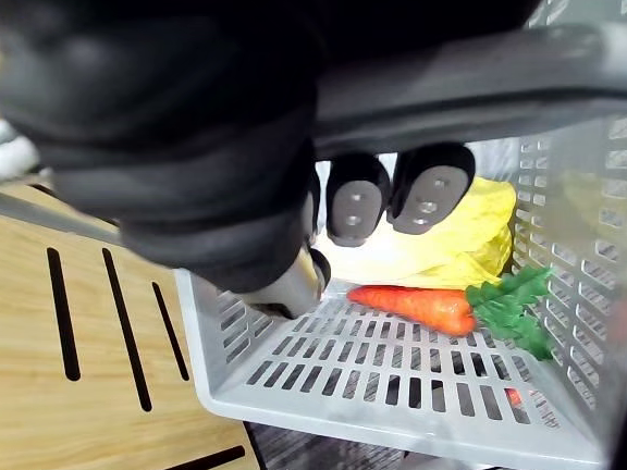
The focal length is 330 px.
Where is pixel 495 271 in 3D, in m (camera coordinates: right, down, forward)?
(0.158, 0.032, 0.295)

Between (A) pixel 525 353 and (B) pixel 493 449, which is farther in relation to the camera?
(A) pixel 525 353

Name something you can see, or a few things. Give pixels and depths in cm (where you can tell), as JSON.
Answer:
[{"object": "carrot", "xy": [412, 306], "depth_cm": 31.3}, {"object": "basket", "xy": [391, 399]}]

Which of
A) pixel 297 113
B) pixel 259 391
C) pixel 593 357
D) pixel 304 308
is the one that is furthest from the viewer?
pixel 259 391

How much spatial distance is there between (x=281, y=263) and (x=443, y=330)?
0.263m

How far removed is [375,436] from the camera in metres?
0.216

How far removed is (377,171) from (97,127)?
0.224ft

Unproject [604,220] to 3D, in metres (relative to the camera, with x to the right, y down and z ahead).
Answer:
(0.148, -0.007, 0.176)

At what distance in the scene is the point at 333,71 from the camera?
0.068 meters

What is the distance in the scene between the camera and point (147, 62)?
4.0 cm

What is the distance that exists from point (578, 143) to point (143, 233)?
23.4 centimetres

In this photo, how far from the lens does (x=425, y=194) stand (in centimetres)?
10.0

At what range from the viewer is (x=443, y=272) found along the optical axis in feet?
0.986

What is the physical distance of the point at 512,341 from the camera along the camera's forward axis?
274mm

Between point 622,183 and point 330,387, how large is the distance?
218mm

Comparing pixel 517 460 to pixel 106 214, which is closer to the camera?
pixel 106 214

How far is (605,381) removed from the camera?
17.4cm

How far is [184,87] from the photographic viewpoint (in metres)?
0.043
